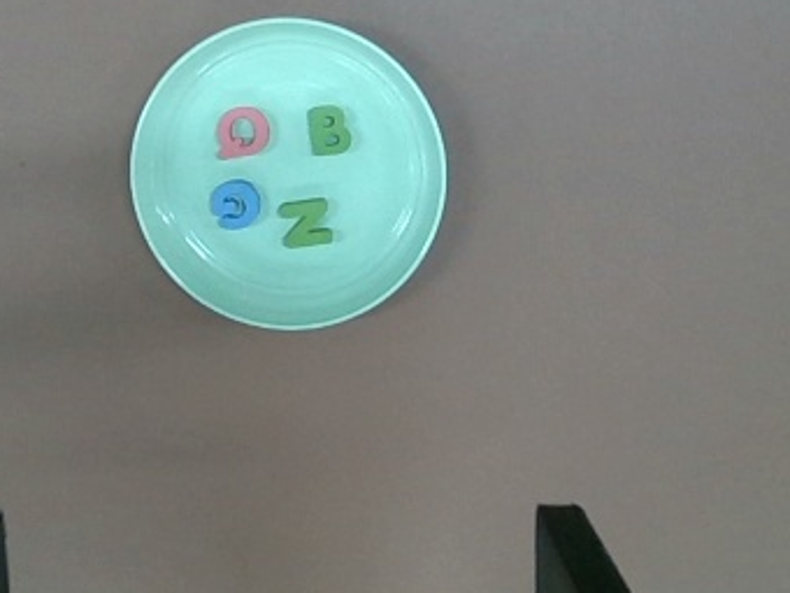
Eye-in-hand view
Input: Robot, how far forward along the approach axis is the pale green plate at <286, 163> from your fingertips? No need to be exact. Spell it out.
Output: forty-two centimetres
